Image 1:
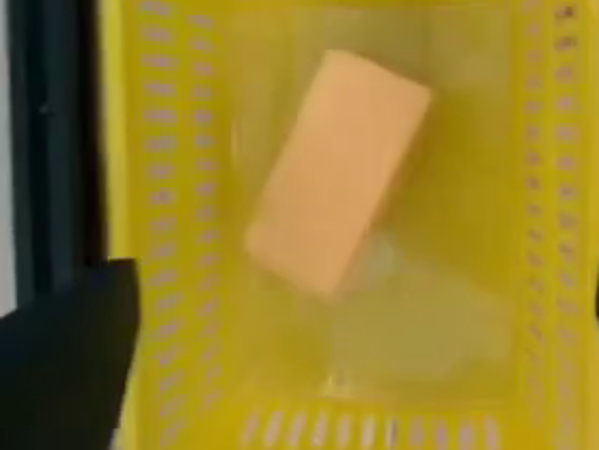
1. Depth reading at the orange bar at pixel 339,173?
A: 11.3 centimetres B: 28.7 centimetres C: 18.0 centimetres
C: 18.0 centimetres
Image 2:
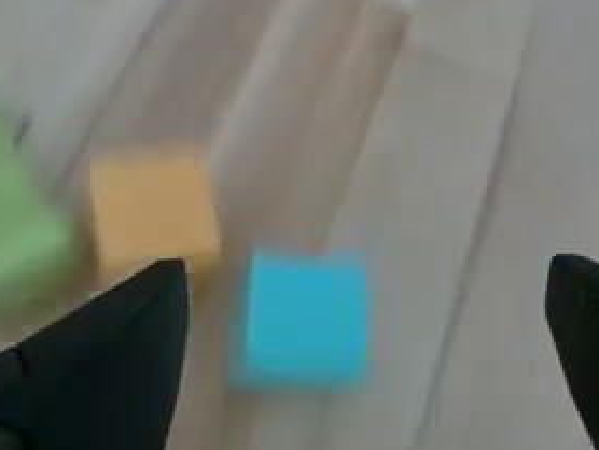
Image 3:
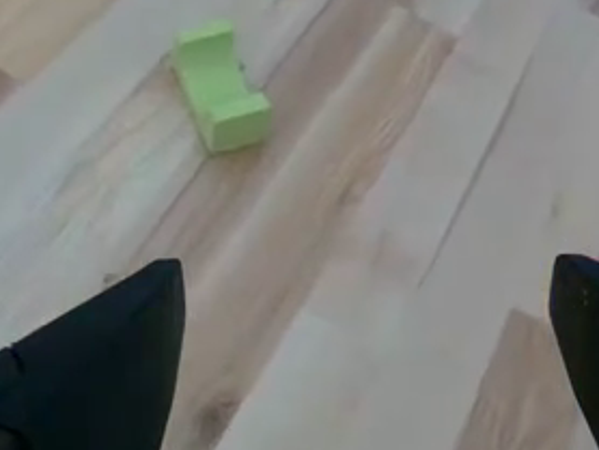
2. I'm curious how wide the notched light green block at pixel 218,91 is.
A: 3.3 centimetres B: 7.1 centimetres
A: 3.3 centimetres
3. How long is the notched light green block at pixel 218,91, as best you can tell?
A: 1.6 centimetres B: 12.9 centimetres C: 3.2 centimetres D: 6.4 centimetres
D: 6.4 centimetres
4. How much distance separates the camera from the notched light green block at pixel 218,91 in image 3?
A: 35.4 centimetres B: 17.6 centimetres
A: 35.4 centimetres
